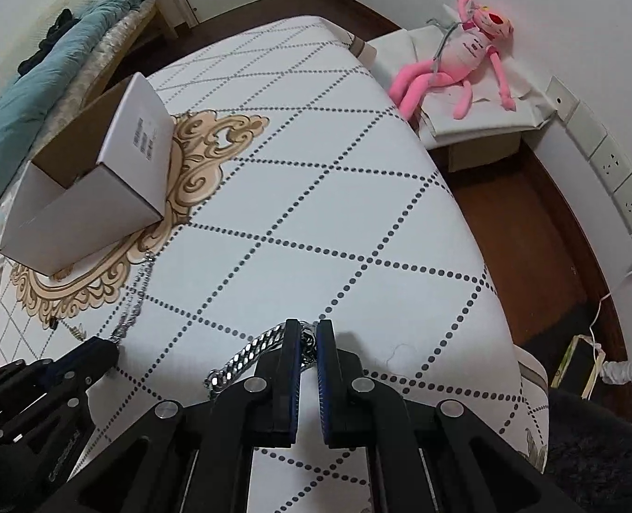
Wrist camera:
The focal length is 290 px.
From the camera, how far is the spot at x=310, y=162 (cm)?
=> Estimated at 17.8 cm.
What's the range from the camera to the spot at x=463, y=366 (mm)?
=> The spot at x=463, y=366 sits about 118 mm away.
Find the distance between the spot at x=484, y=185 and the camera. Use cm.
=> Depth: 60.9 cm.
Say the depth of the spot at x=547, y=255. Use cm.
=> Approximately 51.7 cm.
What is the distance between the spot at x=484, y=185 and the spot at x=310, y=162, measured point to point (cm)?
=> Estimated: 61.3 cm.
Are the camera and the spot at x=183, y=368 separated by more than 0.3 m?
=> no
